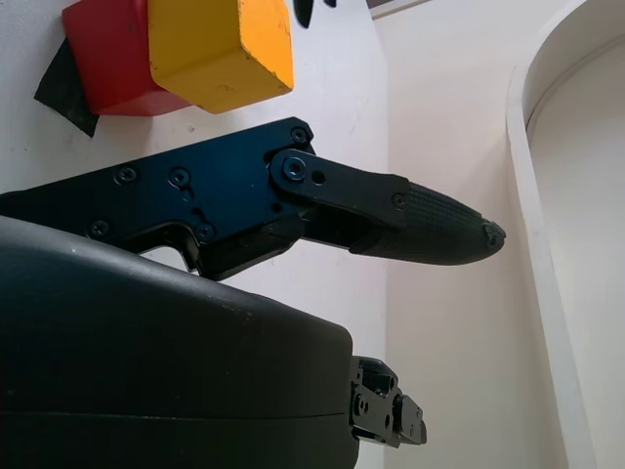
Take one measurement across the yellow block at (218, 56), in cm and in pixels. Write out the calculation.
True span ≈ 6.3 cm
Endpoints: (150, 56), (291, 56)
Apparent span = 291 − 150 = 141 px
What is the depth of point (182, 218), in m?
0.082
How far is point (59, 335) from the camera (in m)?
0.050
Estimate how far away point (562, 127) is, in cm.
70.6
